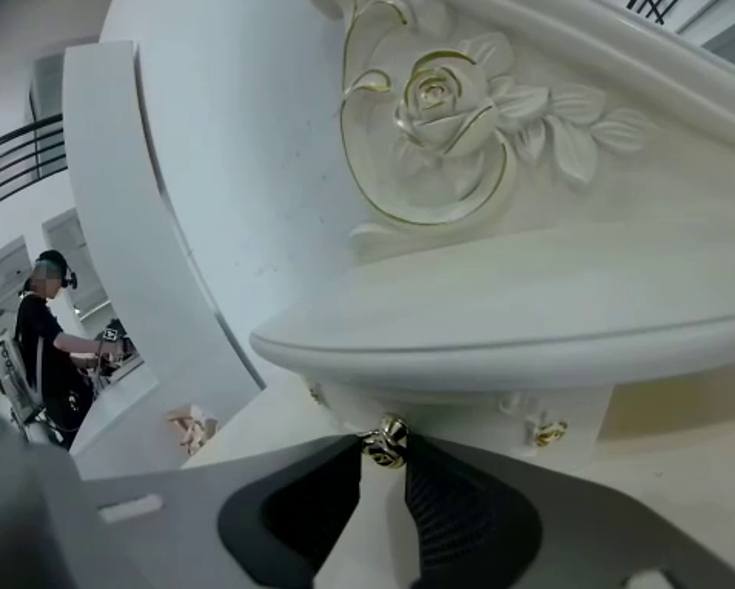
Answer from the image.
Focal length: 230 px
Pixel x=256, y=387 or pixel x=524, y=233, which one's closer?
Pixel x=524, y=233
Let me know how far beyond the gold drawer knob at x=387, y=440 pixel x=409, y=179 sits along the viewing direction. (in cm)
8.2cm
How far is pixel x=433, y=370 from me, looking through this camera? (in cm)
5.9cm
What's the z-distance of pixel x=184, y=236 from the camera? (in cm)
61.6cm
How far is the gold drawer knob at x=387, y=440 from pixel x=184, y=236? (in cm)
80.6cm
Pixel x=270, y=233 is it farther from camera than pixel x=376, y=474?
Yes
